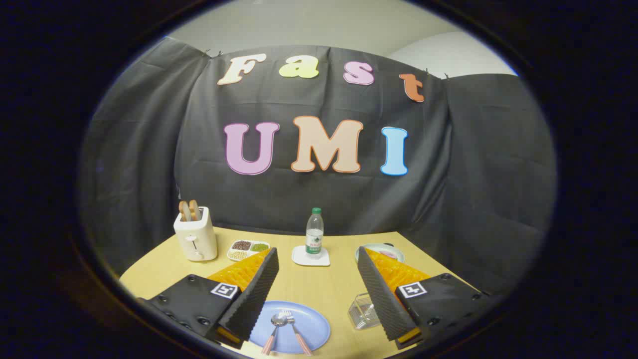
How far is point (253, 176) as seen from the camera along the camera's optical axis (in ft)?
2.522

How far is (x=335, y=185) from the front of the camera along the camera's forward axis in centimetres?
81.5

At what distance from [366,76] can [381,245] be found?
3.369 feet

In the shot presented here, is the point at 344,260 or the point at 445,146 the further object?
the point at 445,146

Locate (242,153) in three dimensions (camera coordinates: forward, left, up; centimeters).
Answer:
(74.1, 40.2, 18.8)

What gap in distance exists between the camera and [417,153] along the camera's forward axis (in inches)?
32.04

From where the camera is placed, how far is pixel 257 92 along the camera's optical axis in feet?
2.242

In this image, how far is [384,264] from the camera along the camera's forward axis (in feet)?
0.340

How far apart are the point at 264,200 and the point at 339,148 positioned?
483 mm

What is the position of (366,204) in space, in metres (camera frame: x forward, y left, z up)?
(0.844, -0.237, -0.109)

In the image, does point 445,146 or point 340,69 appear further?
point 445,146

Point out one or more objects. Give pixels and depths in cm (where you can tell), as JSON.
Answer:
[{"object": "white coaster", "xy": [311, 257], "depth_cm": 55.2}, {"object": "light blue plate", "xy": [311, 326]}, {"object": "spoon", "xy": [277, 322]}, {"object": "water bottle", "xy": [314, 233]}, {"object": "wire cutlery holder", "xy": [363, 311]}, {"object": "small plate", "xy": [382, 247], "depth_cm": 60.6}]

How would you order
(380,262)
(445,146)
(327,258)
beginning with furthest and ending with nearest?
(445,146), (327,258), (380,262)

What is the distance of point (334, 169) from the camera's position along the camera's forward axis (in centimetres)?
80.3

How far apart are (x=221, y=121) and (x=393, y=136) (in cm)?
93.9

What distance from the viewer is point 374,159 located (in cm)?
81.2

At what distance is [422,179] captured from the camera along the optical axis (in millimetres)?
804

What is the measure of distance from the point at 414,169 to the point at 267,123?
0.841 m
